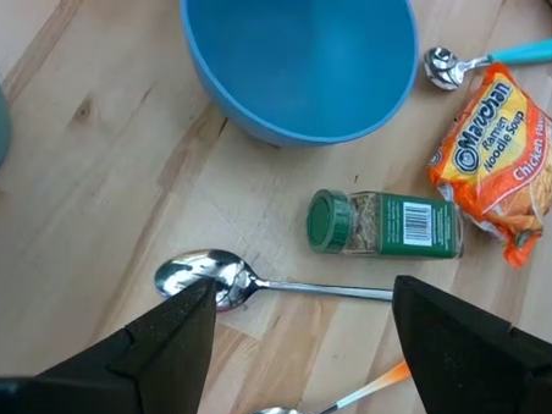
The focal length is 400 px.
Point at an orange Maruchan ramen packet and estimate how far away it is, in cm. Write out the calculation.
Position in the image: (502, 163)
Edges: (458, 115), (550, 207)
Apparent size = sqrt((550 - 458)^2 + (207 - 115)^2) = 130 px
Actual size: about 10.2 cm
Depth = focal length * actual size / apparent size = 400 * 10.2 / 130 = 31.4 cm
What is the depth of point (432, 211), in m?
0.276
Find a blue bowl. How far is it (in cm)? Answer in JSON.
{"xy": [307, 61], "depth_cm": 29.7}
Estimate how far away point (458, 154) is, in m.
0.305
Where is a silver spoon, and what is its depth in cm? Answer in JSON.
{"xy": [211, 263], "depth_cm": 26.2}
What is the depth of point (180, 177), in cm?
26.8
